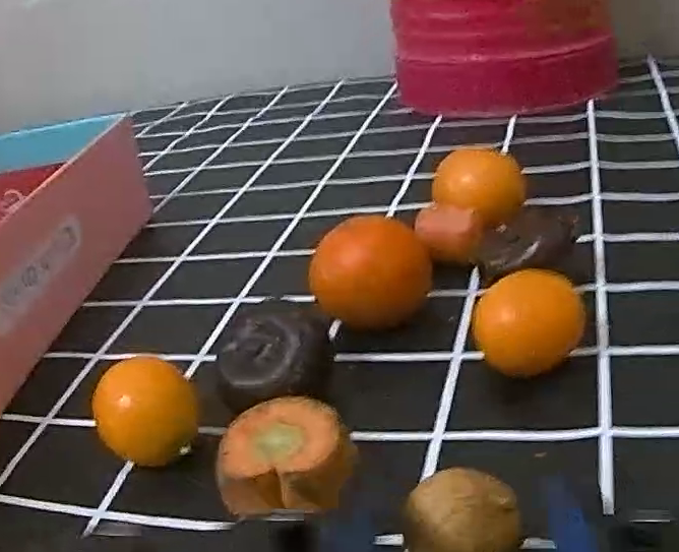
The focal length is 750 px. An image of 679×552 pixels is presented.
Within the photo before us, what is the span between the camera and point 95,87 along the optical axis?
26.13 inches

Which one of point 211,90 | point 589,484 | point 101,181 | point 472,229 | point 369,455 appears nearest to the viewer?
point 589,484

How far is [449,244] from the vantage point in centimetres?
27.6

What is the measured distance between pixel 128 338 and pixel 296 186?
5.52 inches

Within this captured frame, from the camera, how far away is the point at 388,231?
0.818ft

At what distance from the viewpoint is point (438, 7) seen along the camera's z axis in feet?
1.399

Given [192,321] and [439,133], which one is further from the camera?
[439,133]

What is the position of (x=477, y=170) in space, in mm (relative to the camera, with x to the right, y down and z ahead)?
(53, -41, 290)

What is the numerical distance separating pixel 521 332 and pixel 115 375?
0.116 m

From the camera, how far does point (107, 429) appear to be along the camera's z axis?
0.207 meters

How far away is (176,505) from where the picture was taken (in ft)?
0.656

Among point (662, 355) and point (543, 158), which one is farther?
point (543, 158)

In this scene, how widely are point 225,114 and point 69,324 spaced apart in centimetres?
28.5

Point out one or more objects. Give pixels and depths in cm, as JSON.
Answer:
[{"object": "carrot stub", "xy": [287, 452], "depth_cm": 17.8}, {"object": "small brownish round fruit", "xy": [463, 524], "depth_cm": 15.0}]

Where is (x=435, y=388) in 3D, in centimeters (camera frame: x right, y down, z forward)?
(2.8, 3.3, 22.4)

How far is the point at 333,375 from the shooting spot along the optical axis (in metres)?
0.241

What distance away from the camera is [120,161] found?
1.172ft

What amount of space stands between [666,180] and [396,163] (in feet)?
0.464
